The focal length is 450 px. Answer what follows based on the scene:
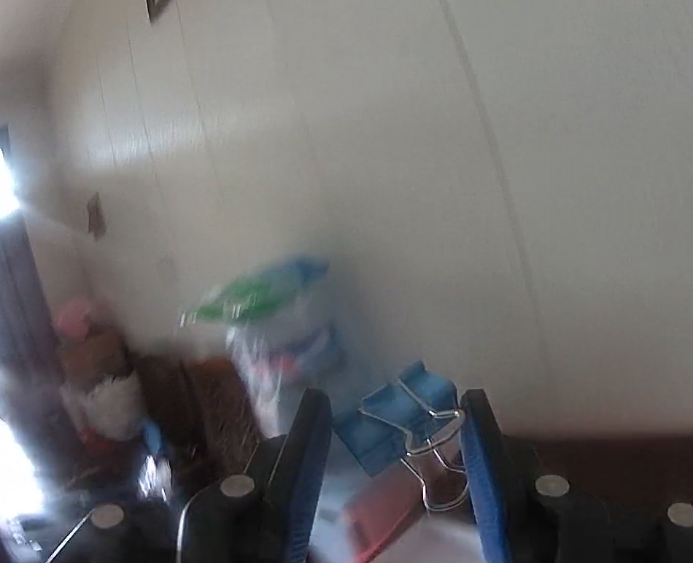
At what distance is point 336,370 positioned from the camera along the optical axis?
2.701 feet

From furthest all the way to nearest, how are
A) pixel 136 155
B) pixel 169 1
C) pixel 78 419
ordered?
1. pixel 78 419
2. pixel 136 155
3. pixel 169 1

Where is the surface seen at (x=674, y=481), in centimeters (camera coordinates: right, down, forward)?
(43.8, 27.8, 44.7)

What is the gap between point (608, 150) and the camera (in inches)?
21.14

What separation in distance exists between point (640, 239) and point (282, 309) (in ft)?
1.947

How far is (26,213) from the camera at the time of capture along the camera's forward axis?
2261 millimetres

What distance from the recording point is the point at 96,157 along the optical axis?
5.865 ft

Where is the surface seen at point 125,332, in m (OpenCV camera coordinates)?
(-1.164, 0.264, 2.145)

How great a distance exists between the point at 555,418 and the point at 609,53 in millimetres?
616

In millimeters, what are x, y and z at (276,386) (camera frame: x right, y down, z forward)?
(-131, 190, 803)

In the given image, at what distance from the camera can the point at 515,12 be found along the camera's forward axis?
554 millimetres

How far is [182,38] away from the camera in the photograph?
43.59 inches

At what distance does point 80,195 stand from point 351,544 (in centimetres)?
218.5

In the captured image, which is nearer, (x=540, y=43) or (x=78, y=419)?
(x=540, y=43)

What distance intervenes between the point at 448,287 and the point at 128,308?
1727 millimetres

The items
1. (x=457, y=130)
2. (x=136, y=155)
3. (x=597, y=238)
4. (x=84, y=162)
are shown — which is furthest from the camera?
(x=84, y=162)

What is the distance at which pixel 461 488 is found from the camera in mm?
649

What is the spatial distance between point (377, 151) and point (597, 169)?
1.296 feet

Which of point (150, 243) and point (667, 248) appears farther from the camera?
point (150, 243)

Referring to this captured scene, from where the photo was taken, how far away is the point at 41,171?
2.305 meters

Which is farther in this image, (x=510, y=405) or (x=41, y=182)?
(x=41, y=182)

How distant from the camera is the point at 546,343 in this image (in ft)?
2.283

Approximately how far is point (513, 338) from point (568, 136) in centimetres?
35.2
